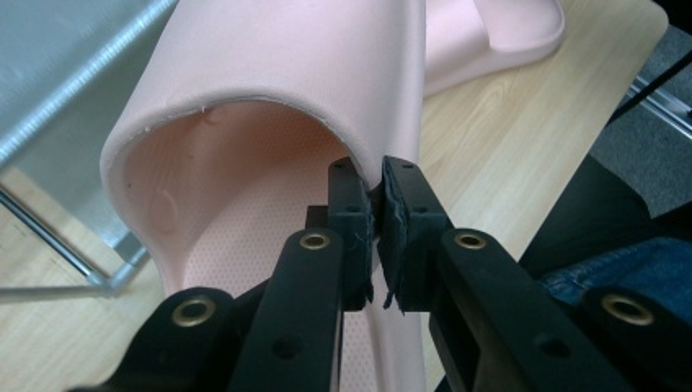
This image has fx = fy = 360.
point (304, 95) depth (metres): 0.097
point (462, 147) distance from lens (metres): 0.373
lens-to-point (666, 100) distance (metres): 1.075
Distance (point (511, 67), point (666, 100)) (metres): 1.060
closest between point (537, 90) and point (492, 273): point (492, 273)
